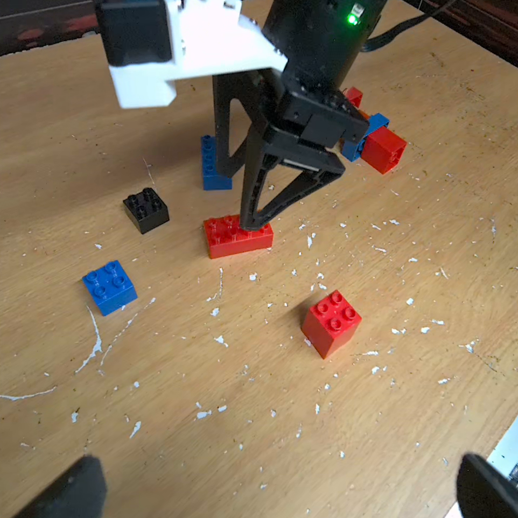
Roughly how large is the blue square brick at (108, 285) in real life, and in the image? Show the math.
True size ≈ 3.6 cm
Edges: (99, 268), (121, 307)
Apparent size = √((121 - 99)² + (307 - 268)²) = 45 px
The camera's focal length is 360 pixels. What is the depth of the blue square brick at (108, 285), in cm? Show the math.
Distance = focal length · true size / apparent size = 360 · 3.6 / 45 = 28.8 cm
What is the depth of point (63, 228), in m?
0.352
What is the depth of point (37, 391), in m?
0.271
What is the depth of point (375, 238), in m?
0.391
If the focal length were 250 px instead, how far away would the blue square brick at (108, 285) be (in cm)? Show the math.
Distance = focal length · true size / apparent size = 250 · 3.6 / 45 = 20.0 cm
